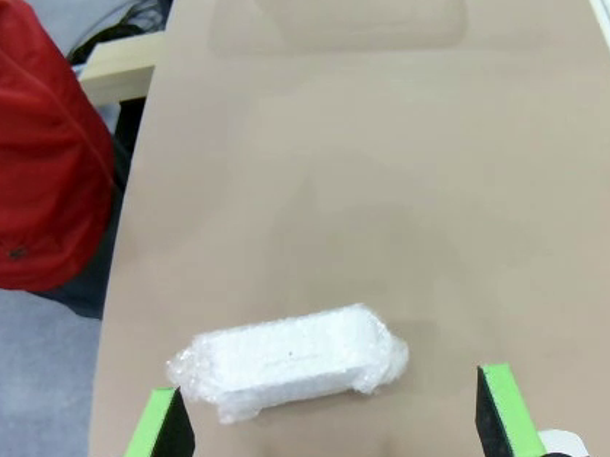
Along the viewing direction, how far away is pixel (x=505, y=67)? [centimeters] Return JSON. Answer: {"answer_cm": 58.4}
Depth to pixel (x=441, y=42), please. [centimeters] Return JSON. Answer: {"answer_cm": 61.3}
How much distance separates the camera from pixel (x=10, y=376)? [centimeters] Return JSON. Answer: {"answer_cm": 151.7}
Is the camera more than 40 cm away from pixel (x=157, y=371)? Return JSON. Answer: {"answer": true}
